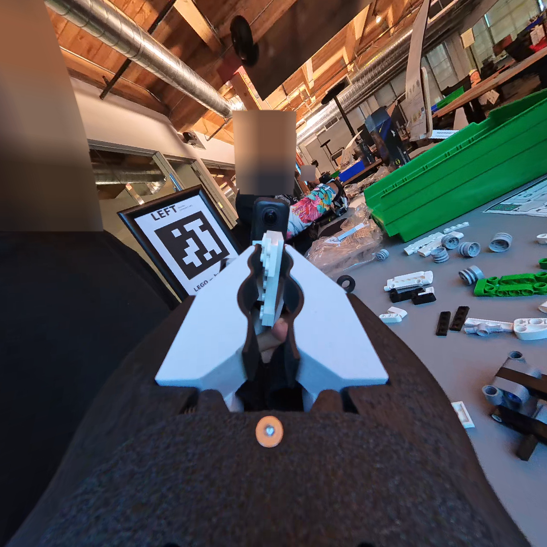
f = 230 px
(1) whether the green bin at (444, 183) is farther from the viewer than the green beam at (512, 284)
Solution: yes
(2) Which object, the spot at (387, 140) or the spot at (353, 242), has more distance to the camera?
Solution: the spot at (387, 140)
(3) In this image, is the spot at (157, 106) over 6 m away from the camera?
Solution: no
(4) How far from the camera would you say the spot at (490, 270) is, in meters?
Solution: 0.251 m
